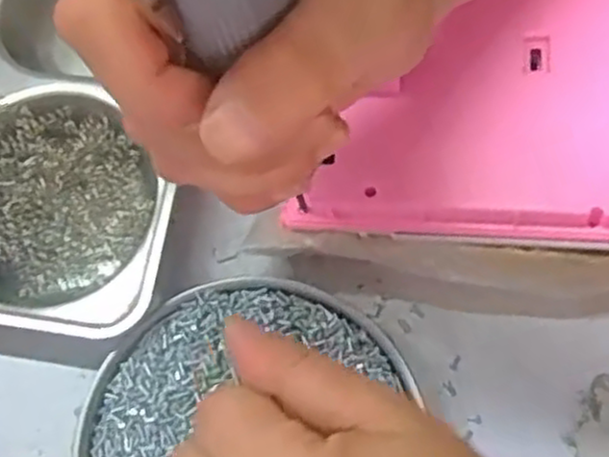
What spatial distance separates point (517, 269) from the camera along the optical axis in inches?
11.88

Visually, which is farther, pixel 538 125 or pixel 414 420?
pixel 538 125

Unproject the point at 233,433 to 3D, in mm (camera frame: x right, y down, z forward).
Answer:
(-20, 57, 216)

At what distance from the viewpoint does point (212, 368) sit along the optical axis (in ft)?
1.02

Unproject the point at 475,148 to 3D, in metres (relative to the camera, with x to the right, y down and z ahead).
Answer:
(0.065, -0.030, 0.291)

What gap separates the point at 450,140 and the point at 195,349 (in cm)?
13.1

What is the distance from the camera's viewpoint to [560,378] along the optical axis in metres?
0.32

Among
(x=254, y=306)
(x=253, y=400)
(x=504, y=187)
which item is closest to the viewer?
(x=253, y=400)

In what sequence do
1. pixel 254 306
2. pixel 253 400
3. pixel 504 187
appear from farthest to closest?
1. pixel 254 306
2. pixel 504 187
3. pixel 253 400

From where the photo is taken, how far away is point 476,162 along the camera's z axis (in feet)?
0.95

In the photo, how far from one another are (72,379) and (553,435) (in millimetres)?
202

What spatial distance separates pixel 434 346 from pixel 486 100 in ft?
0.34

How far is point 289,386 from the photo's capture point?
23.1 cm

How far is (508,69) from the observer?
0.30 meters

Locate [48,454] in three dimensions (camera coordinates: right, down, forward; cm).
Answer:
(-10.8, 9.5, 32.4)

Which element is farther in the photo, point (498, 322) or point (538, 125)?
point (498, 322)

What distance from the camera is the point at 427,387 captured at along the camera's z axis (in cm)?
31.8

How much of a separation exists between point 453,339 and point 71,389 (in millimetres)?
165

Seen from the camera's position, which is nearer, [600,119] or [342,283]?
[600,119]

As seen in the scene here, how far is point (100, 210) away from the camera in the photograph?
33.9 cm

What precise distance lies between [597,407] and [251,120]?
218 millimetres

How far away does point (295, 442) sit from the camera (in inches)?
8.13

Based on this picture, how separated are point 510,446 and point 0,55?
282 mm
